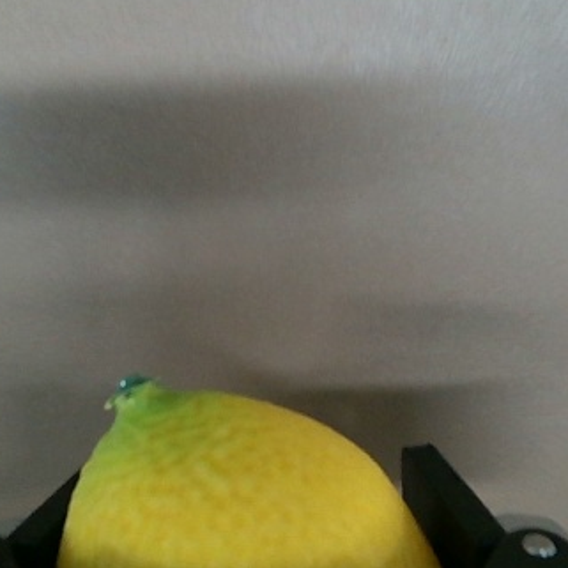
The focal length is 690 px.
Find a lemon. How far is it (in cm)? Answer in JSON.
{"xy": [229, 515], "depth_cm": 10.8}
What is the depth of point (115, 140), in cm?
16.3
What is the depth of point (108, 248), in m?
0.167
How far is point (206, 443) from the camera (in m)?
0.123
